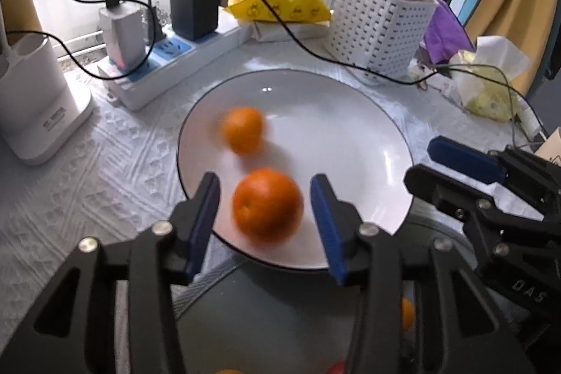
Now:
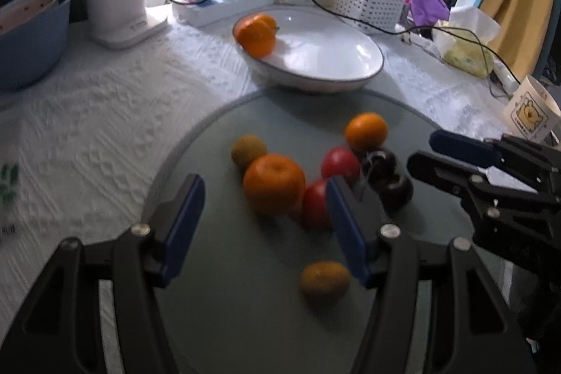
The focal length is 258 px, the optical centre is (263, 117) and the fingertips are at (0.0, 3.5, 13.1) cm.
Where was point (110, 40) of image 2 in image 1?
[21, 156]
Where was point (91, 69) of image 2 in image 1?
[8, 206]
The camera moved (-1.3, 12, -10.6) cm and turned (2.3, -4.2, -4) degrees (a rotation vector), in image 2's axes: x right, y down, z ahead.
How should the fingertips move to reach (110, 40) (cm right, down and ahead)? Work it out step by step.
Same point in image 1: (21, 156)
Lens distortion: too large to triangulate
Estimated depth ≈ 26.8 cm
Right of the camera ≈ -18.9 cm
Down from the camera ≈ -9.5 cm
Offset = (right, down, depth) - fingertips = (-18.9, -9.5, 26.8) - (0.0, 3.5, 13.1) = (-18.9, -13.0, 13.7) cm
Between the fingers? no
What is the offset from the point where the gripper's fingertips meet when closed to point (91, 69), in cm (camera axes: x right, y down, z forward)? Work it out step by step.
Same point in image 1: (8, 206)
Lens distortion: too large to triangulate
Estimated depth ≈ 24.1 cm
Right of the camera ≈ -19.6 cm
Down from the camera ≈ -5.5 cm
Offset = (right, down, depth) - fingertips = (-19.6, -5.5, 24.1) - (0.0, 3.5, 13.1) = (-19.6, -9.0, 11.0) cm
Between the fingers? no
